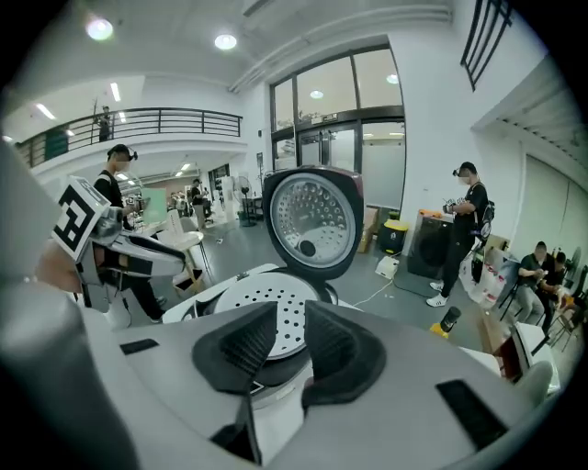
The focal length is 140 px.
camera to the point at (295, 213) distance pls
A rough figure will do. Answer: 1 foot.
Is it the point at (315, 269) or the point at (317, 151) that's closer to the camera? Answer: The point at (315, 269).
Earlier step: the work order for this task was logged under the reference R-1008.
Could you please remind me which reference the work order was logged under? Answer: R-1008
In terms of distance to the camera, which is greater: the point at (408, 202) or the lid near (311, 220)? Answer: The point at (408, 202).
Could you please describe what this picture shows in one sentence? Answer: A gripper's wide-angle camera looks toward an open rice-cooker-like appliance in a large white-walled room where several people are busy around the space.
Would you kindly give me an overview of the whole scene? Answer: The view is a fisheye image from a gripper with two dark fingers, facing an appliance with its lid open and a perforated white tray inside. Around it is a spacious room with white walls, tall windows and a railed upper level. People wearing caps stand on the left and right, and others sit at the far right.
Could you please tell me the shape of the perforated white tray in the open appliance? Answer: Round and flat
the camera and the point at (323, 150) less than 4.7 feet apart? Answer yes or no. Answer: No.
